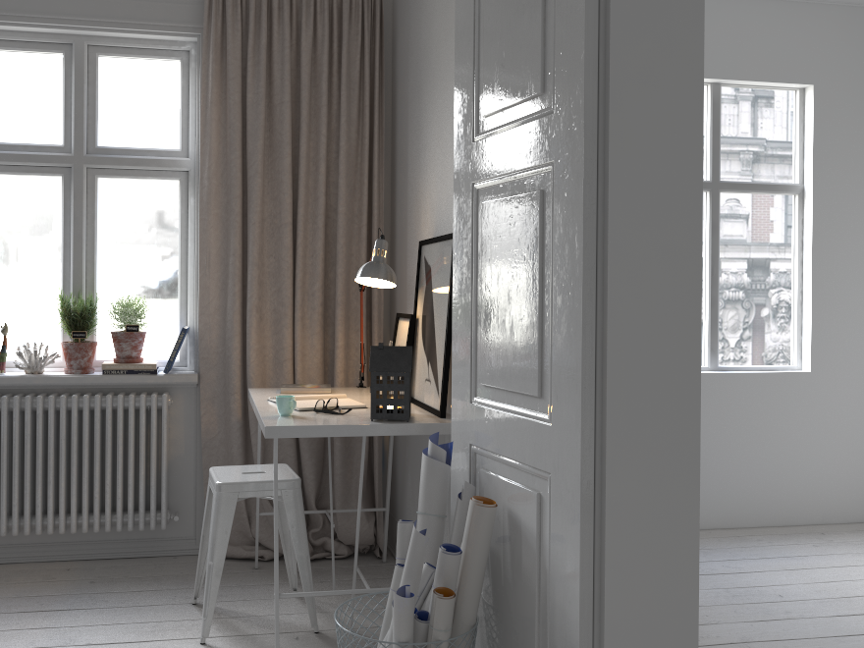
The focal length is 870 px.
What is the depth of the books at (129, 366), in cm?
390.8
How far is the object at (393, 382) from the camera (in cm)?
283.1
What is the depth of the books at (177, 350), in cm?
394.7
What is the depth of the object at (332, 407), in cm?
297.1
